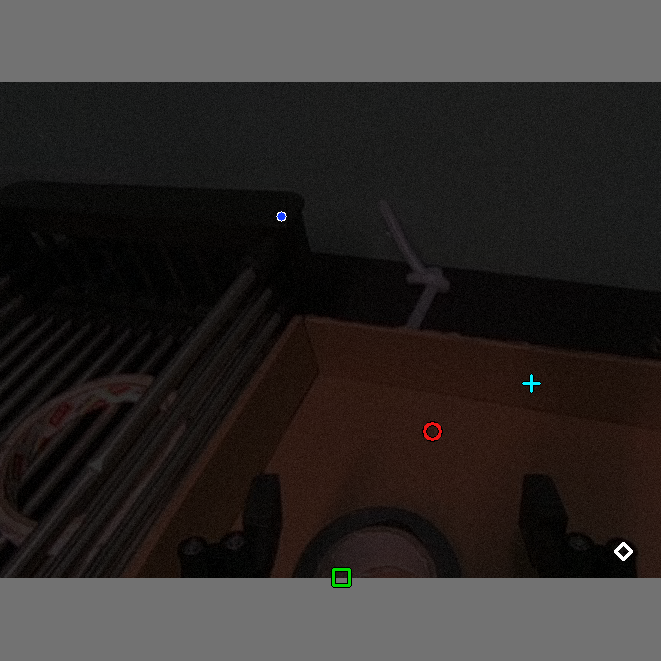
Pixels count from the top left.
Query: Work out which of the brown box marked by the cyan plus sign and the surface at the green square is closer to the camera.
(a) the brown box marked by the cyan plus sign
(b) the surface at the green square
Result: (b)
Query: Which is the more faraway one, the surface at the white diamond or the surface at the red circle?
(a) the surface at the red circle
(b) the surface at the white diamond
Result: (a)
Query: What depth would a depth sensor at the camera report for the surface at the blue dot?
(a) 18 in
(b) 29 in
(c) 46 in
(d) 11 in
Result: (d)
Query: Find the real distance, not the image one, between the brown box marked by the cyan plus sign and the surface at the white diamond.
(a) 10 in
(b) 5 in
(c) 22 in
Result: (b)
